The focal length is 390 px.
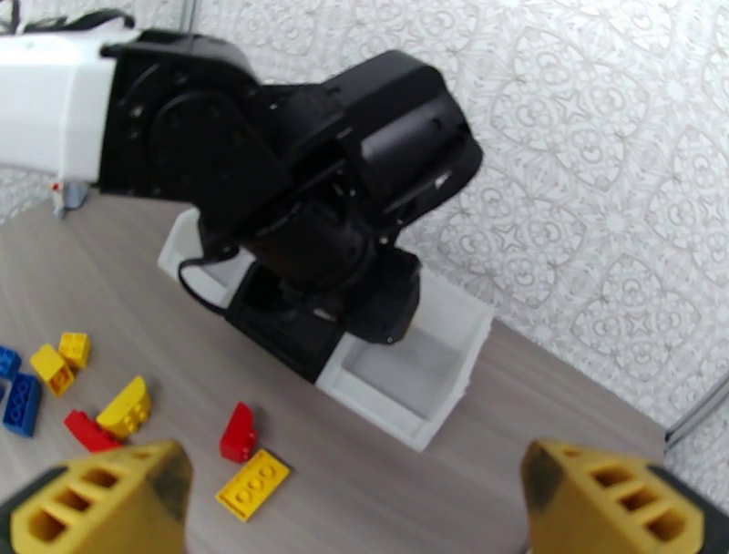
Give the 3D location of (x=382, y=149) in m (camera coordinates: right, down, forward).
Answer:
(0.010, -0.057, 0.161)

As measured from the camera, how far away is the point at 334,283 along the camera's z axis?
0.22 metres

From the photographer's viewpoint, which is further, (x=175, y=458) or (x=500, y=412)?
(x=500, y=412)

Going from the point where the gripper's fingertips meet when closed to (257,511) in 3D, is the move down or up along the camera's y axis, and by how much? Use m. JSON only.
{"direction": "down", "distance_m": 0.146}

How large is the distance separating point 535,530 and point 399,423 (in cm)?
26.2

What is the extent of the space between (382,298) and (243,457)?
0.615ft

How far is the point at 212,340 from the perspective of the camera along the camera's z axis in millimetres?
390

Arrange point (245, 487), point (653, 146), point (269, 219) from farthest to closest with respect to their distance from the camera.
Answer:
1. point (653, 146)
2. point (245, 487)
3. point (269, 219)

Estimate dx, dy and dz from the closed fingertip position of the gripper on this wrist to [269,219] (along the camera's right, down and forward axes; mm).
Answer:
(-43, -76, 75)

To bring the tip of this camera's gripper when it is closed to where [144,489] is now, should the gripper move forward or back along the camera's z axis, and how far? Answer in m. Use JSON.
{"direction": "back", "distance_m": 0.026}

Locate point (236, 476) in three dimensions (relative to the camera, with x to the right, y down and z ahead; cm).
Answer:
(-10.5, 16.5, 27.6)

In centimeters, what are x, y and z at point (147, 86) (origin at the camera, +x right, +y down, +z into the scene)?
(-7.3, -6.6, 10.1)

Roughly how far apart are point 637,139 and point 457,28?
0.27m

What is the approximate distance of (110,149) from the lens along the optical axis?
11.1cm

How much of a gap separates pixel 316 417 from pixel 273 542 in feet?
0.45

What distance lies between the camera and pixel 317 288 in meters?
0.22

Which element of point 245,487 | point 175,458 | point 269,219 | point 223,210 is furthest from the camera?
point 245,487

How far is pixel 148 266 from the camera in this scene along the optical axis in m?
0.44

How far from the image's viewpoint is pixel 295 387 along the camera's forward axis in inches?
14.78

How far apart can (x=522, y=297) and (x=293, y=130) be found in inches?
18.87

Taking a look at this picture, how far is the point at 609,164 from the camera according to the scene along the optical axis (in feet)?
1.25

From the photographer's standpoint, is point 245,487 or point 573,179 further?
point 573,179

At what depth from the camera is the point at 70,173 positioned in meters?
0.11

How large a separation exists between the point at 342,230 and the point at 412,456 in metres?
0.26

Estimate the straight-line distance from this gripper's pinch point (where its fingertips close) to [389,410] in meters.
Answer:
0.26

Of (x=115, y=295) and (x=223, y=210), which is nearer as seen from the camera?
(x=223, y=210)

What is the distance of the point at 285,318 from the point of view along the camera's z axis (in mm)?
437
